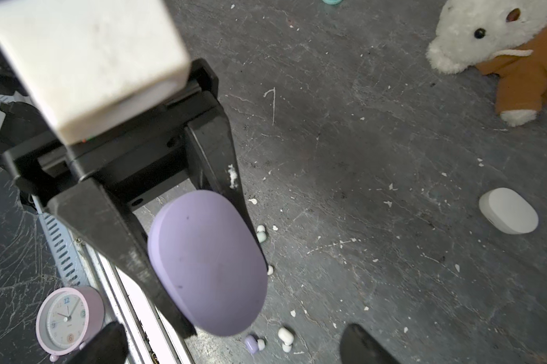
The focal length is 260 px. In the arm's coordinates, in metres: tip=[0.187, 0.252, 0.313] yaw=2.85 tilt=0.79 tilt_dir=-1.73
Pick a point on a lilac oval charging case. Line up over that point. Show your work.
Lilac oval charging case: pixel (206, 263)
Where the gripper would land: (236, 328)
Gap right in the image ≈ -0.011 m
Gap up in the image ≈ 0.024 m
Image right, in the arm's axes = (cos(yaw), sin(yaw)) = (cos(2.85), sin(2.85)) = (-0.958, 0.287)
Image up, in the arm's axes = (-sin(yaw), cos(yaw)) = (-0.287, -0.958)
Move = gap right × image right + gap up × image up = -0.011 × (-0.958, 0.287) + 0.024 × (-0.287, -0.958) = (0.004, -0.026) m
Goal = tip + move = (0.187, 0.252) + (0.004, -0.026) = (0.191, 0.226) m
Length of the move = √(0.004² + (-0.026)²) = 0.026 m
Already lined up (within 0.02 m)? 0.026 ≥ 0.02, so no
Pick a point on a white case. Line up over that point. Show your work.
White case: pixel (509, 210)
Where the gripper would land: (236, 328)
Gap right in the image ≈ 0.324 m
Gap up in the image ≈ 0.095 m
Image right, in the arm's axes = (cos(yaw), sin(yaw)) = (cos(2.85), sin(2.85)) = (-0.958, 0.287)
Image up, in the arm's axes = (-sin(yaw), cos(yaw)) = (-0.287, -0.958)
Move = gap right × image right + gap up × image up = 0.324 × (-0.958, 0.287) + 0.095 × (-0.287, -0.958) = (-0.338, 0.002) m
Goal = tip + move = (0.187, 0.252) + (-0.338, 0.002) = (-0.151, 0.254) m
Length of the move = √((-0.338)² + 0.002²) = 0.338 m
Already lined up (within 0.02 m)? 0.338 ≥ 0.02, so no
